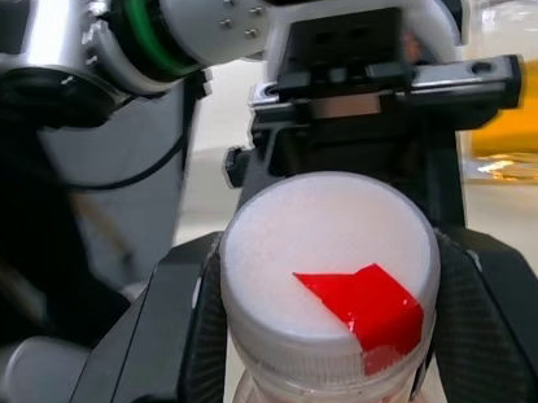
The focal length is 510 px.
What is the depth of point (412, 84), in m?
0.141
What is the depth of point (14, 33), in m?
0.267
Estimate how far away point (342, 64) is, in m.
0.145
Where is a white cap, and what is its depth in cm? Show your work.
Position in the image: (316, 223)
Opposite edges: (221, 285), (438, 276)
Span in the image = sqrt((438 - 221)^2 + (285 - 276)^2) = 217 px
Physical span: about 3.4 cm
Depth = focal length * physical span / span in the image = 510 * 3.4 / 217 = 8.0 cm
